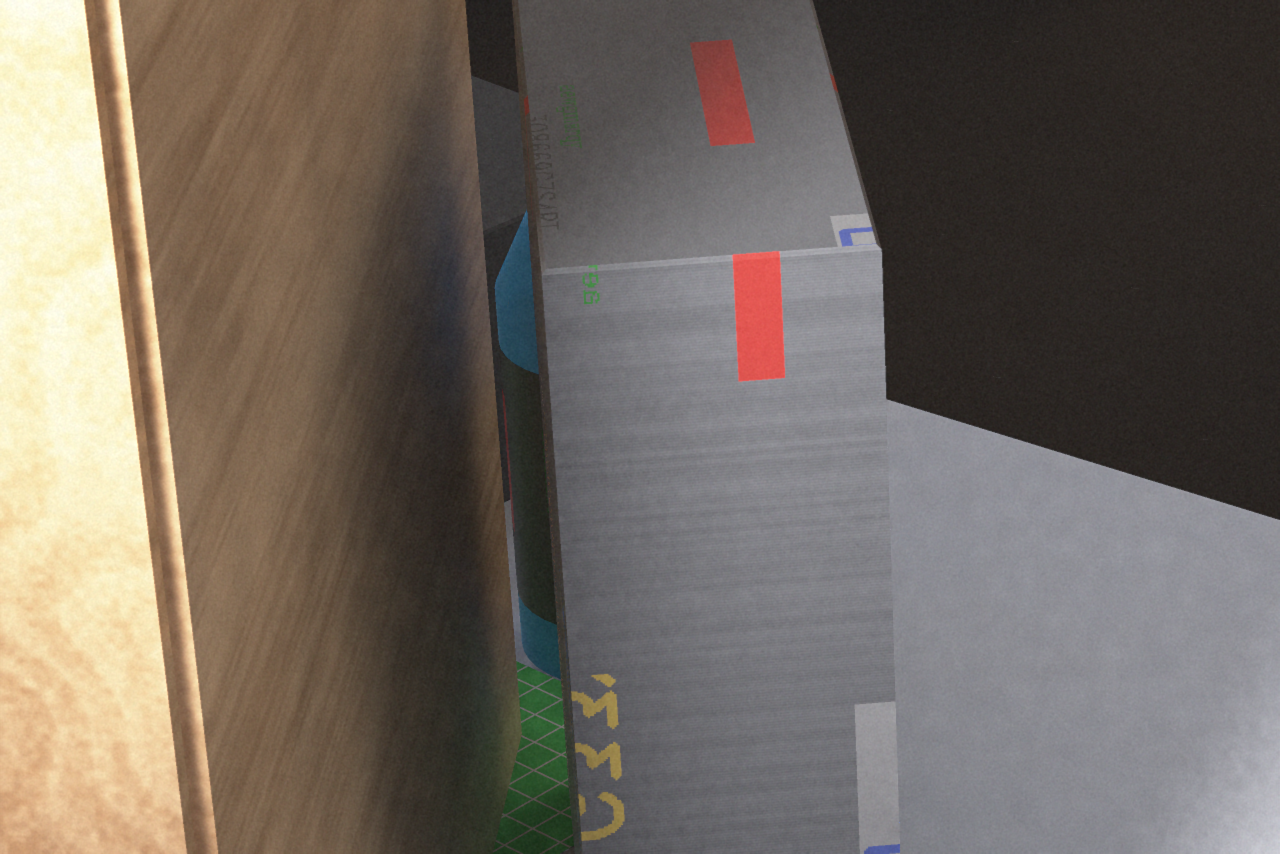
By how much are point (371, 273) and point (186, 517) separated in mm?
162

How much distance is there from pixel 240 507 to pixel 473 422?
24.1 centimetres

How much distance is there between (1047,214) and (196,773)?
287.7cm

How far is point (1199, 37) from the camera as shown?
3.82 meters

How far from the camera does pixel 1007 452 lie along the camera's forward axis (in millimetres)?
1100

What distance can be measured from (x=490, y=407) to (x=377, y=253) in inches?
5.67

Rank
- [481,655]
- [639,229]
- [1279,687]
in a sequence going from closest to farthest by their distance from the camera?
1. [639,229]
2. [481,655]
3. [1279,687]

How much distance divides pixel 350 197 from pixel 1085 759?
0.27 meters

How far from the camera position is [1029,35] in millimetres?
3845

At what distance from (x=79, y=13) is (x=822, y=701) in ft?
0.77

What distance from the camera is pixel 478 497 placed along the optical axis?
921mm

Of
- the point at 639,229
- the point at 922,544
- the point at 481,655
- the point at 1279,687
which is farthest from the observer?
the point at 922,544

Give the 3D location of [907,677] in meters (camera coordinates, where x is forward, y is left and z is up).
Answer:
(1.000, -0.063, -0.059)

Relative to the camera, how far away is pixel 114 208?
60.7 centimetres

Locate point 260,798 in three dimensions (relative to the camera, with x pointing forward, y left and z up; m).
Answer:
(0.691, 0.062, -0.061)

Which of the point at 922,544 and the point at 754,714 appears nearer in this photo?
the point at 754,714

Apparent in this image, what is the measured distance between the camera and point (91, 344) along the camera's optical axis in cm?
61.4

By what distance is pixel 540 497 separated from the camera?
988 mm

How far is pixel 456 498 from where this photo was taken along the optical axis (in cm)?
89.1

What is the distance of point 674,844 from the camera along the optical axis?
2.553ft

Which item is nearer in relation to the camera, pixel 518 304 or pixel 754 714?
pixel 754 714

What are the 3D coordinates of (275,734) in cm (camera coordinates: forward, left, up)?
(70.3, 6.1, -5.1)

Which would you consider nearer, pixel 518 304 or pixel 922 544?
pixel 518 304
